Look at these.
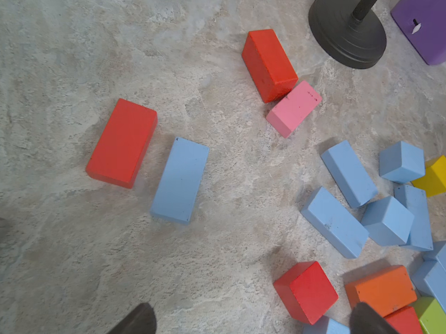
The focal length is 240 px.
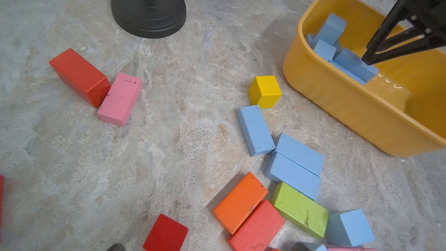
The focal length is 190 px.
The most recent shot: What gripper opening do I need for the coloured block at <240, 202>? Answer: 2.8 centimeters
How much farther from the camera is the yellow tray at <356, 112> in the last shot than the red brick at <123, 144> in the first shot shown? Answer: 6.7 centimeters
